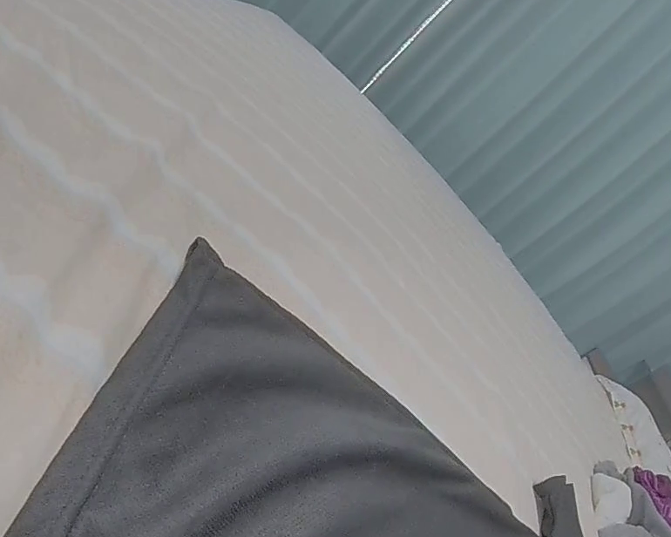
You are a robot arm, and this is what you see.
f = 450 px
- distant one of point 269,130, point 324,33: point 324,33
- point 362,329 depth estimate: 13.2 inches
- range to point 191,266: 9.0 inches
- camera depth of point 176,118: 13.3 inches
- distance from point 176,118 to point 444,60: 53.3 inches
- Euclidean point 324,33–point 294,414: 61.1 inches
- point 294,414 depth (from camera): 8.2 inches
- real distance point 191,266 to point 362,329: 5.9 inches
